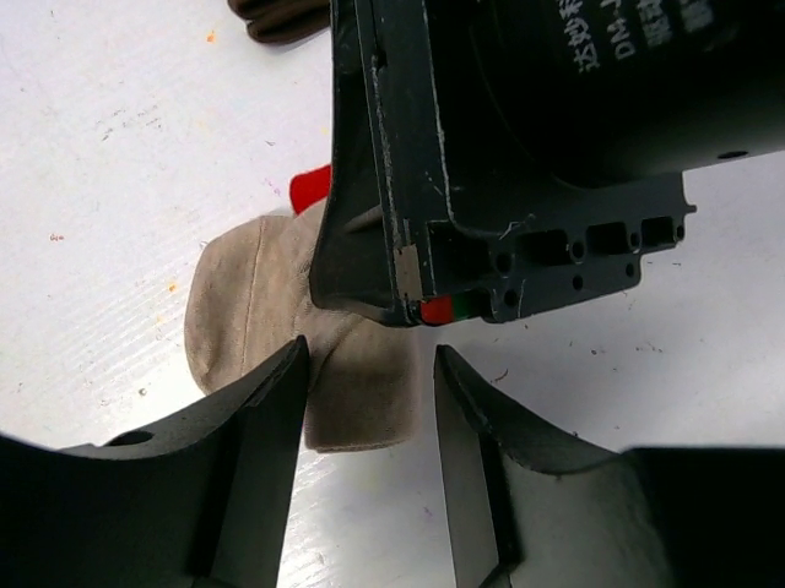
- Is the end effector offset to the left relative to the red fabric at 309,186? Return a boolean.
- False
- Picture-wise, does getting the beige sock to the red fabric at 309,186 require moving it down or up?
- Up.
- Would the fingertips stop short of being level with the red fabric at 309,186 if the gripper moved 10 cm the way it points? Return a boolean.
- False
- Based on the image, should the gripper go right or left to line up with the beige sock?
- Left.
